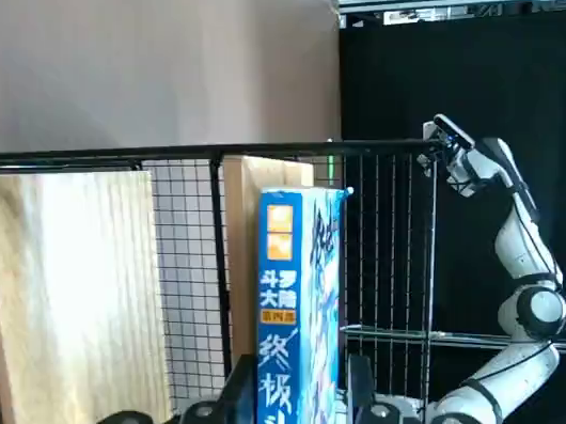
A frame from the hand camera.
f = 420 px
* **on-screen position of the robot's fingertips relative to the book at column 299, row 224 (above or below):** below
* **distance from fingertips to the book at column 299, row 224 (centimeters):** 5.7
